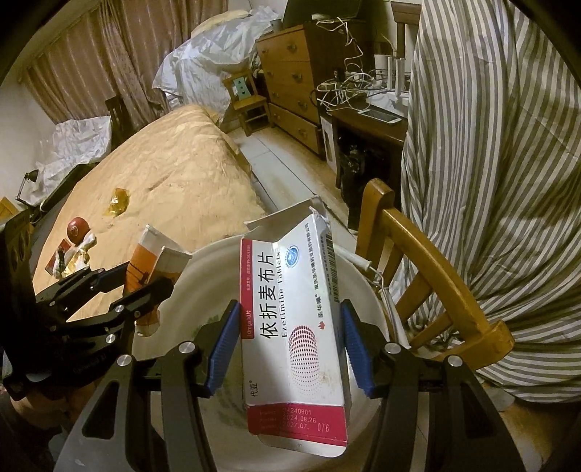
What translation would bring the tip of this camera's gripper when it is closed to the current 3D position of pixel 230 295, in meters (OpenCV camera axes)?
(-0.082, 0.028, 0.154)

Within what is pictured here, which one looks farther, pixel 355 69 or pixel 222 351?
pixel 355 69

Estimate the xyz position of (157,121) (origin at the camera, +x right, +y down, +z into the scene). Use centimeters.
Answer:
(-81.6, -77.0, 102.8)

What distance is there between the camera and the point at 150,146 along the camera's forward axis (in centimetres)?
72.1

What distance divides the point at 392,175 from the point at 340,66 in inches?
26.14

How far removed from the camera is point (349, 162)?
2.866 ft

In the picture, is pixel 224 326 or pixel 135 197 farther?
pixel 135 197

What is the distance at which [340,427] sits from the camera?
0.232 ft

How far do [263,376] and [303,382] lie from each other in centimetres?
2.1

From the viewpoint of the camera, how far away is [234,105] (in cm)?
163.1

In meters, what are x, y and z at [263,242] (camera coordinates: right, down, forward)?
(-0.017, -0.003, 0.142)

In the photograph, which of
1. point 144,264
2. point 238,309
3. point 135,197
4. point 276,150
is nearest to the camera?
point 238,309

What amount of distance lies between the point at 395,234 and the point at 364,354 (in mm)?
221

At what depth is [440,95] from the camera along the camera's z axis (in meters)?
0.326

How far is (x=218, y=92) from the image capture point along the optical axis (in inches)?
60.95

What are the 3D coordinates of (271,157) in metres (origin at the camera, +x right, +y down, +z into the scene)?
(-0.134, -0.623, 1.449)

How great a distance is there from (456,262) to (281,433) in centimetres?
52.3

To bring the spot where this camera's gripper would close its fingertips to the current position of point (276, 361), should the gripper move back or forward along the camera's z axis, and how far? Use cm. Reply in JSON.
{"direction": "back", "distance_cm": 2.6}

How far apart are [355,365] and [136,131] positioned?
112.39 inches

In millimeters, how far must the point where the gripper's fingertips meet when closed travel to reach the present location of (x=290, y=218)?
57

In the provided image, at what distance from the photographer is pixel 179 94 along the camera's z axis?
1.579 m

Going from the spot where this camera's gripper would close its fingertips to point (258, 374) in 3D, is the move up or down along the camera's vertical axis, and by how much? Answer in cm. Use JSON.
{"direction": "down", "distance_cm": 2.9}

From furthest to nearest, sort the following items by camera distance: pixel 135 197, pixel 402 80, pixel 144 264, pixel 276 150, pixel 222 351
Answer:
1. pixel 276 150
2. pixel 402 80
3. pixel 135 197
4. pixel 144 264
5. pixel 222 351

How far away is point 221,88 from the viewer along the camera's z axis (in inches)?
60.34

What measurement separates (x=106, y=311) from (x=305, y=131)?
1.350 m

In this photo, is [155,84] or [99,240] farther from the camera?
[155,84]

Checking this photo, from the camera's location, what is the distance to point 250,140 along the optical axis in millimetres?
1684
